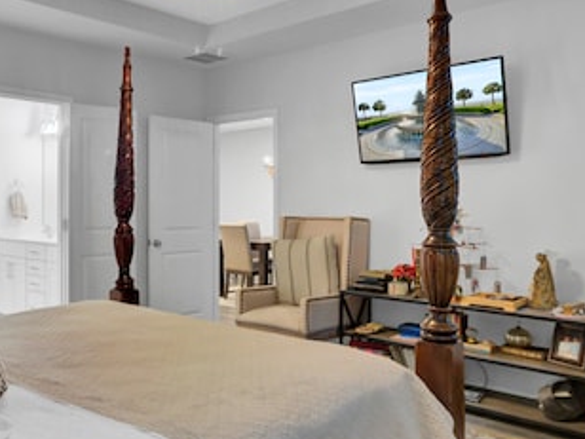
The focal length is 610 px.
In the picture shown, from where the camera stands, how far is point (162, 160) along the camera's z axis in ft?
17.4

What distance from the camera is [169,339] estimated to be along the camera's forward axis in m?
2.33

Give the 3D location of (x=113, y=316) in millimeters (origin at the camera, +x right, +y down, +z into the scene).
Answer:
(-819, 440, 2708)

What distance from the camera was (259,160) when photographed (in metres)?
9.76

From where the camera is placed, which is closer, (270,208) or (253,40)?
(253,40)

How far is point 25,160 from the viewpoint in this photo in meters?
6.37

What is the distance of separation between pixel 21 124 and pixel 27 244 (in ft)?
4.51

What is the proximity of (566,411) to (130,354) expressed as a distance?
8.45 feet

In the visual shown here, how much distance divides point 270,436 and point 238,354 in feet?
2.11

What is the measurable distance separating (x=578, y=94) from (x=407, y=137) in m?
1.08

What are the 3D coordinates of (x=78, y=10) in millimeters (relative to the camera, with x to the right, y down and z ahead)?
(-1464, -1432, 3983)

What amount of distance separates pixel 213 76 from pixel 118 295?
117 inches

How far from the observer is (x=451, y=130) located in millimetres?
2352

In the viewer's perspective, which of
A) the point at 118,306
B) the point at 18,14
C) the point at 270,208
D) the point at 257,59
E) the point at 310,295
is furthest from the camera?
the point at 270,208

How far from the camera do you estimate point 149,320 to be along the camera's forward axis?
267 cm

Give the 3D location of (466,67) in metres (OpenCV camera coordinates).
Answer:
(1.12, -1.01, 4.21)

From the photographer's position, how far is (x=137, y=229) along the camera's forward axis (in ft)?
17.1

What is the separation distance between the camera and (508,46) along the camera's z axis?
412cm

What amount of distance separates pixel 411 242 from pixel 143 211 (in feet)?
7.48

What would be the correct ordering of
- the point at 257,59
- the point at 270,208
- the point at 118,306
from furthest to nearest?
1. the point at 270,208
2. the point at 257,59
3. the point at 118,306

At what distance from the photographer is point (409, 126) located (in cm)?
449

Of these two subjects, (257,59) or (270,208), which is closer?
(257,59)

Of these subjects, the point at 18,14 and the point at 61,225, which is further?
the point at 61,225
